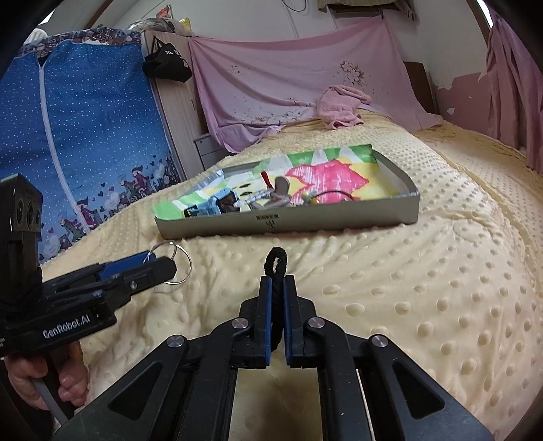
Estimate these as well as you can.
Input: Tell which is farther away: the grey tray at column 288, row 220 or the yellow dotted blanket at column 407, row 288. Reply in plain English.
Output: the grey tray
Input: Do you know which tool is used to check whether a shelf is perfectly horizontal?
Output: A spirit level
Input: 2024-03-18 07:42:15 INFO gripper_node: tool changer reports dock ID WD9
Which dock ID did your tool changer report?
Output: WD9
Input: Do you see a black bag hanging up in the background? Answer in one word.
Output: Yes
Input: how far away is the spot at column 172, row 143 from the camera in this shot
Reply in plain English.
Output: Maybe 1257 millimetres.
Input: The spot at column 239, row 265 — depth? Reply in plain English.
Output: Roughly 188 millimetres from the viewpoint.
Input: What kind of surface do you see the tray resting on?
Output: It is resting on a bed with a cream, bumpy-textured cover.
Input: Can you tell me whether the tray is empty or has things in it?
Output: It has things in it
